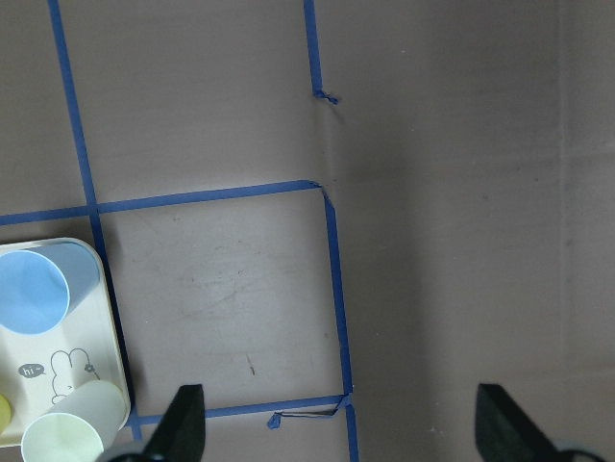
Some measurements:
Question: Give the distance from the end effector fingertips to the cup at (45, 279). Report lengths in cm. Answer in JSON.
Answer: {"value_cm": 40.8}

